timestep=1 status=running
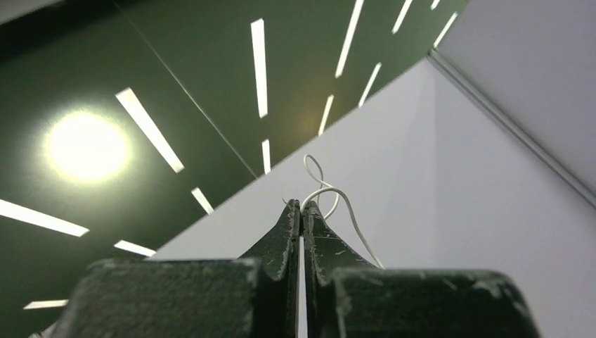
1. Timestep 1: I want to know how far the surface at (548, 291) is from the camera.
72.2cm
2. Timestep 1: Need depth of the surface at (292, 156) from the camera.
81.6cm
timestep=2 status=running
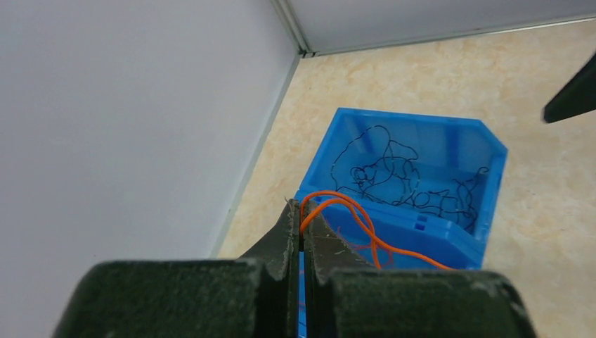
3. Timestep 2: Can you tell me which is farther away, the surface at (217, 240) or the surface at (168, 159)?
The surface at (217, 240)
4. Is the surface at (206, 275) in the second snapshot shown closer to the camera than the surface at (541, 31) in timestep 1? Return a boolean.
True
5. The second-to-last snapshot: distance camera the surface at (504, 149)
84.9cm
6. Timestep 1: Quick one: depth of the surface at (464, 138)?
85.6cm
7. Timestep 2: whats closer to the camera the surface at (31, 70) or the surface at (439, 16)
The surface at (31, 70)
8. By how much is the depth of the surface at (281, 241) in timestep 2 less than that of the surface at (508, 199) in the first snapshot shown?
70.0cm
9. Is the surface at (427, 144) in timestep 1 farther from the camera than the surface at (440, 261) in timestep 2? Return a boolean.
True
